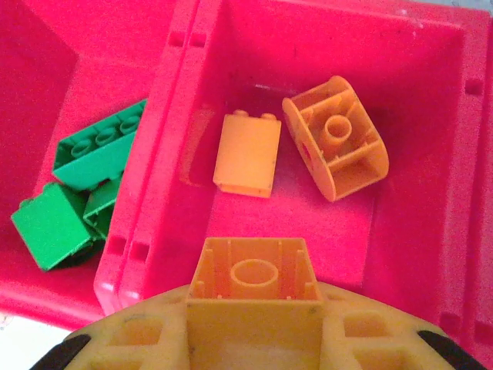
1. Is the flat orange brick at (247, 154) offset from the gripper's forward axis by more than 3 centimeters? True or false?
False
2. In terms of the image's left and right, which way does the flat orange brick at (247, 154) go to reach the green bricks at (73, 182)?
Left
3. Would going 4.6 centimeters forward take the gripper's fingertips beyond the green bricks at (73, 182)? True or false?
False
